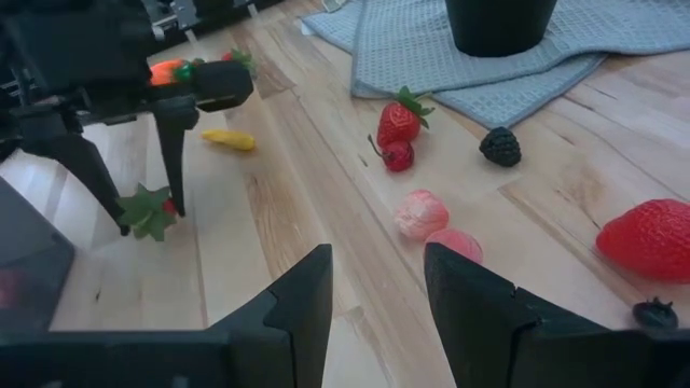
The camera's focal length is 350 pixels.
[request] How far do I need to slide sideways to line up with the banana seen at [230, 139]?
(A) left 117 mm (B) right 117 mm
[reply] A
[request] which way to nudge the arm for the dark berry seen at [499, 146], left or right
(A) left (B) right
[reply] B
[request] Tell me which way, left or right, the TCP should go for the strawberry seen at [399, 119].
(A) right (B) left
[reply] A
